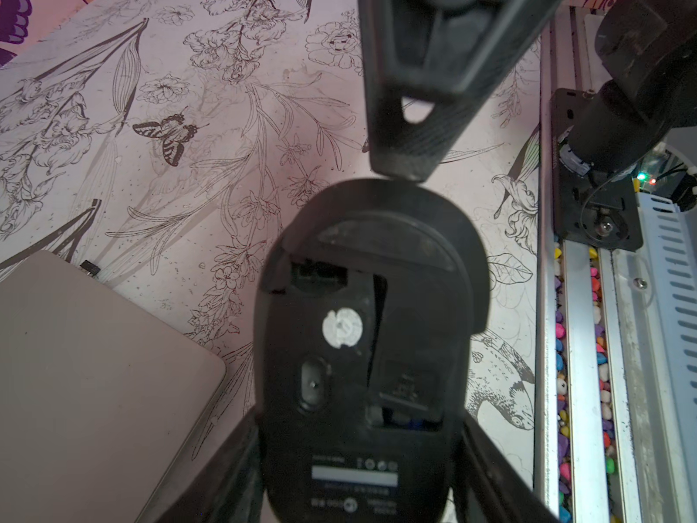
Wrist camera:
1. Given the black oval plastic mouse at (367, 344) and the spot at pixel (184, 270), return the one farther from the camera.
The spot at pixel (184, 270).
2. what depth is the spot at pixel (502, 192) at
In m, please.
0.294 m.
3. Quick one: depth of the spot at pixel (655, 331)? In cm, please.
22.7 cm.
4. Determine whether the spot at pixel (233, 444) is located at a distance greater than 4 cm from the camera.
Yes.
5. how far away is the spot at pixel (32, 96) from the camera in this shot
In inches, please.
14.8 in.
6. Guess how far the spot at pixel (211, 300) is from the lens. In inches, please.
9.9 in.
